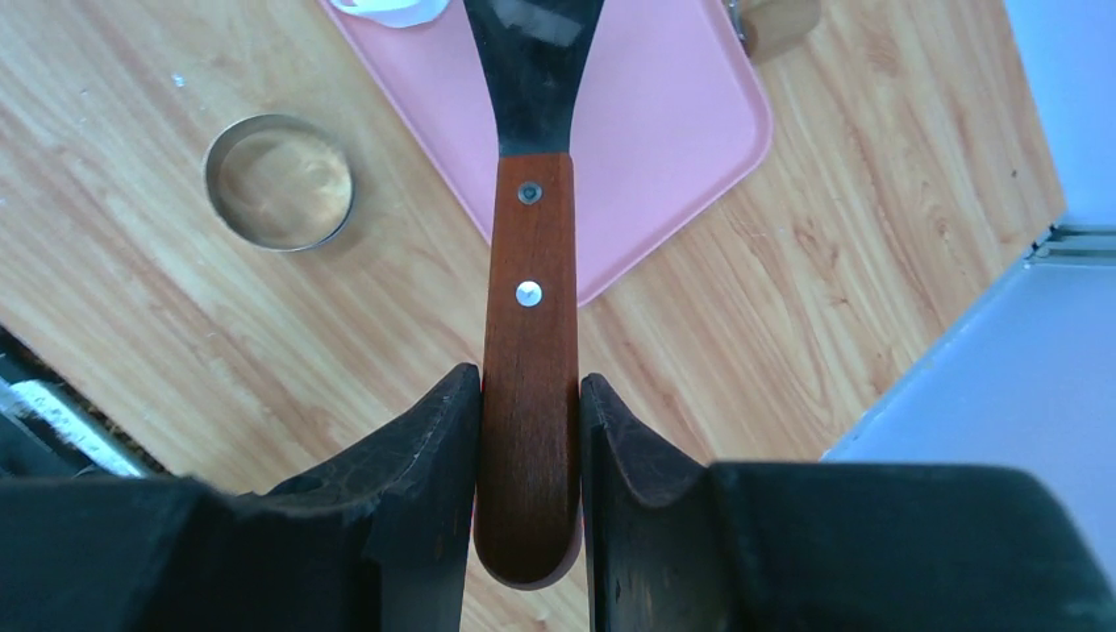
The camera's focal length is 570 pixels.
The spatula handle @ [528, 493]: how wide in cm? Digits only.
2.3

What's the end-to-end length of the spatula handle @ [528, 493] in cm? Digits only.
11.0

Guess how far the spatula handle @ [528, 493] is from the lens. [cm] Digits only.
12.5

